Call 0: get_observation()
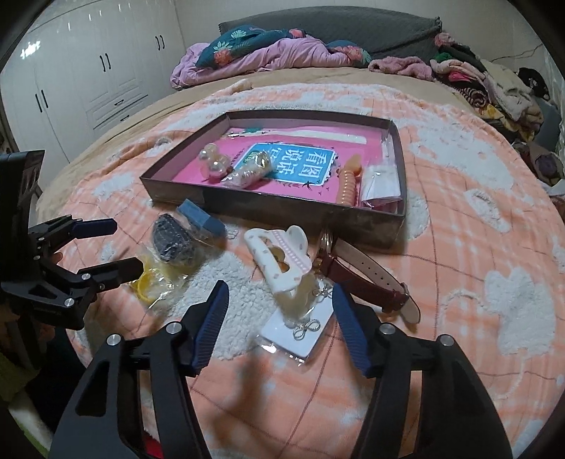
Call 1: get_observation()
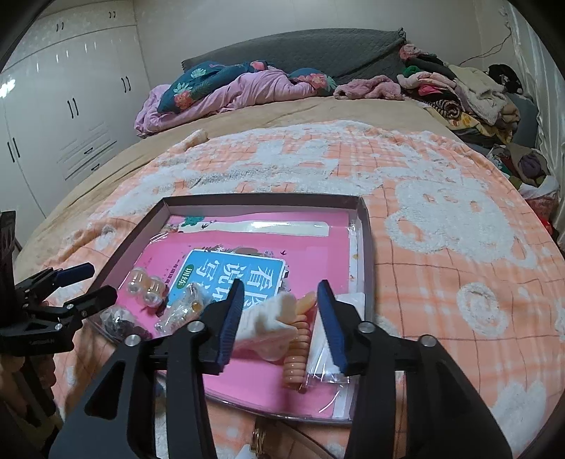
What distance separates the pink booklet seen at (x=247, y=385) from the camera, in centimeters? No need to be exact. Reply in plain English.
Maybe 14 cm.
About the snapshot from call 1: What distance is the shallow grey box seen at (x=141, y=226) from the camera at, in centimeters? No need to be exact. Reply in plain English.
Its depth is about 28 cm.
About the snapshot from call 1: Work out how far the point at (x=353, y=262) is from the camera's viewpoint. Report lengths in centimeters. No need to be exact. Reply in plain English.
Roughly 22 cm from the viewpoint.
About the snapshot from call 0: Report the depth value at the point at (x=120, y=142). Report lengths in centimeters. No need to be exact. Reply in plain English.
The depth is 59 cm.
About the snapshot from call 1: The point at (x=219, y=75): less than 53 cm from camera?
Nope.
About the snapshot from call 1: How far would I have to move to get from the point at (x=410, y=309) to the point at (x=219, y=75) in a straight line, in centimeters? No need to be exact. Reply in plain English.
161 cm
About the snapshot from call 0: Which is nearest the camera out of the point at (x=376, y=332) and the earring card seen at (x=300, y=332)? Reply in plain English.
the point at (x=376, y=332)
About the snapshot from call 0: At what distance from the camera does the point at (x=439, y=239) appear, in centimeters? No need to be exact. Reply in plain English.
16 cm.
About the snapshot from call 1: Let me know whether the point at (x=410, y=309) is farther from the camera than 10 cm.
Yep.
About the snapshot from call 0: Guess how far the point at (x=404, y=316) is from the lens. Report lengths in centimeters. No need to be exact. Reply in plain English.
The point at (x=404, y=316) sits about 13 cm away.
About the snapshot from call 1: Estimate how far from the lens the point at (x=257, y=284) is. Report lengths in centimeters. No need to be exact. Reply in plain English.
The depth is 21 cm.
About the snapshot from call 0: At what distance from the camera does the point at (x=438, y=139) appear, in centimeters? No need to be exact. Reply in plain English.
Roughly 30 cm.
